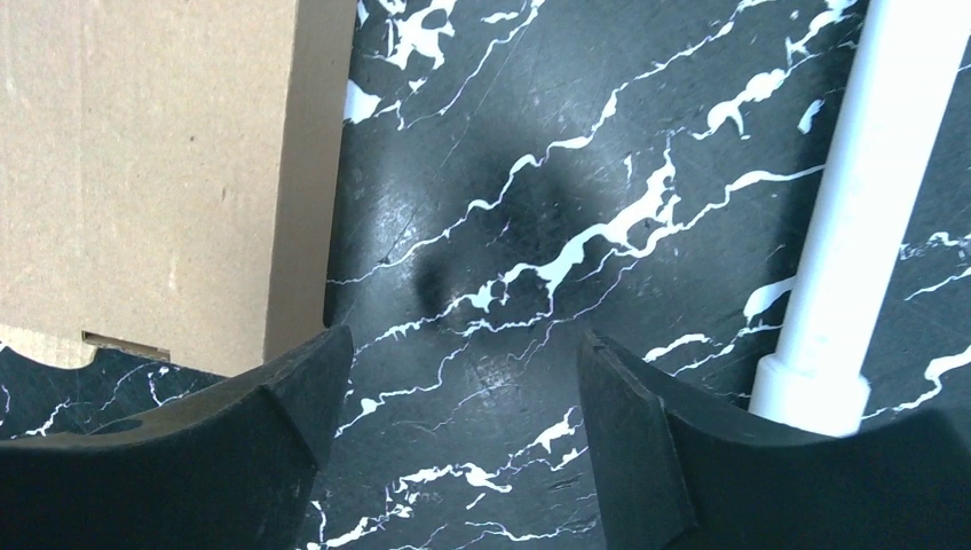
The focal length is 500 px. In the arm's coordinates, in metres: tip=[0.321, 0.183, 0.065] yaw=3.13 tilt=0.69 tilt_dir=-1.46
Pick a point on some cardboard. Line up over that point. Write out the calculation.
Cardboard: pixel (173, 97)
Going straight down, the gripper lands at: (476, 301)
Offset right in the image ≈ -0.079 m
Offset up in the image ≈ 0.069 m
Image right, in the arm's axes = (cos(yaw), sin(yaw)) = (cos(3.13), sin(3.13)) = (-1.000, 0.012)
Image up, in the arm's axes = (-sin(yaw), cos(yaw)) = (-0.012, -1.000)
Move = offset right × image right + offset up × image up = -0.079 × (-1.000, 0.012) + 0.069 × (-0.012, -1.000) = (0.078, -0.070) m
New position = tip + move = (0.321, 0.183) + (0.078, -0.070) = (0.399, 0.113) m
Distance to move = √(0.078² + (-0.070)²) = 0.105 m
Lined up to begin with (within 0.02 m)? 0.105 ≥ 0.02, so no
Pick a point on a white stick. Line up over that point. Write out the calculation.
White stick: pixel (811, 392)
Going straight down, the gripper lands at: (476, 301)
Offset right in the image ≈ 0.116 m
Offset up in the image ≈ -0.023 m
Image right, in the arm's axes = (cos(yaw), sin(yaw)) = (cos(3.13), sin(3.13)) = (-1.000, 0.012)
Image up, in the arm's axes = (-sin(yaw), cos(yaw)) = (-0.012, -1.000)
Move = offset right × image right + offset up × image up = 0.116 × (-1.000, 0.012) + (-0.023) × (-0.012, -1.000) = (-0.116, 0.024) m
New position = tip + move = (0.321, 0.183) + (-0.116, 0.024) = (0.205, 0.207) m
Distance to move = √((-0.116)² + 0.024²) = 0.118 m
Lined up to begin with (within 0.02 m)? 0.118 ≥ 0.02, so no
